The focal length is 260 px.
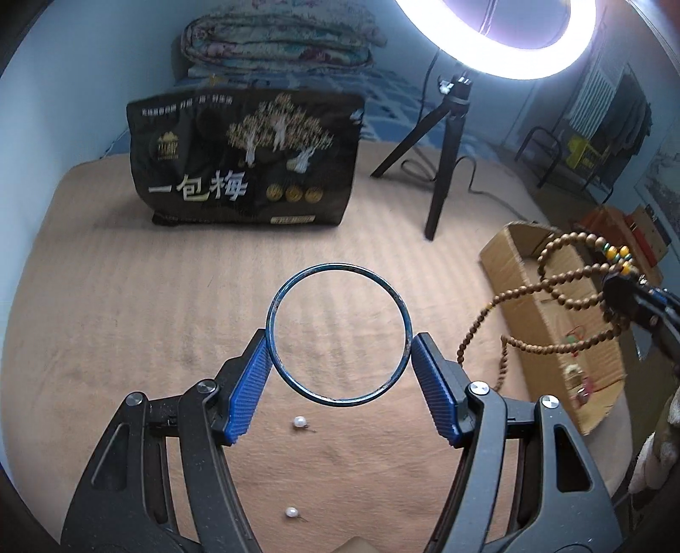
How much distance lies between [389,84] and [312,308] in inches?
40.81

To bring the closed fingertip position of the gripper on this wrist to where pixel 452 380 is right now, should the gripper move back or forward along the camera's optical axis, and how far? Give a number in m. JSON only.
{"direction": "back", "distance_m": 0.052}

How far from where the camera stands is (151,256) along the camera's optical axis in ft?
0.739

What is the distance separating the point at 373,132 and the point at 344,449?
1.800 feet

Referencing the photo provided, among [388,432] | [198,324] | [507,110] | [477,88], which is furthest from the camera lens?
[507,110]

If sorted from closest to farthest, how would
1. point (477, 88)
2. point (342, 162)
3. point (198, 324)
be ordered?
point (198, 324) → point (342, 162) → point (477, 88)

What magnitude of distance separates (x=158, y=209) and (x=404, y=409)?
318 mm

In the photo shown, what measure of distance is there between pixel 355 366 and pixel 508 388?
169 mm

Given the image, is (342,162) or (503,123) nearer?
(342,162)

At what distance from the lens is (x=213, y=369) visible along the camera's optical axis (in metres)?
0.181

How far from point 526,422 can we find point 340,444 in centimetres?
15.1

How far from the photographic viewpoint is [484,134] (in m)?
1.617

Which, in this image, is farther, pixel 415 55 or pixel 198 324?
pixel 415 55

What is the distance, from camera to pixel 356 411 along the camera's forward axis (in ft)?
0.604

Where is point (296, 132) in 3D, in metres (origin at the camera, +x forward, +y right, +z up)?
(0.212, -0.040, 0.123)

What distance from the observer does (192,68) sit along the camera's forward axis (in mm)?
608

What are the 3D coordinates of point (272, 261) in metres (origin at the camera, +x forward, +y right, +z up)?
(0.253, -0.068, 0.007)

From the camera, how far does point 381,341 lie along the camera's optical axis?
0.224 m

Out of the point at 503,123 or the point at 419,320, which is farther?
the point at 503,123

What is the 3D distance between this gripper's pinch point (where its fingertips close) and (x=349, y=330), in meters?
0.097

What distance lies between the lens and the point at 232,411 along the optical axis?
0.066 m

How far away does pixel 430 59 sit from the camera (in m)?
1.121

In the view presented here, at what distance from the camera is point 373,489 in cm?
14.6

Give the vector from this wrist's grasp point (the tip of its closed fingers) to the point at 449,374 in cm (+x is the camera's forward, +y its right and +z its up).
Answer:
(-4.9, 3.9, -0.3)

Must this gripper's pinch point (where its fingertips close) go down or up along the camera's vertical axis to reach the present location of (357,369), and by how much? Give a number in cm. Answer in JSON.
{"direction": "down", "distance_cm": 4.9}

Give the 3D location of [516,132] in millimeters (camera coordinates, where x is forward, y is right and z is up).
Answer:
(1580, 1442, 1115)

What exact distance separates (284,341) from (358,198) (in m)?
0.210
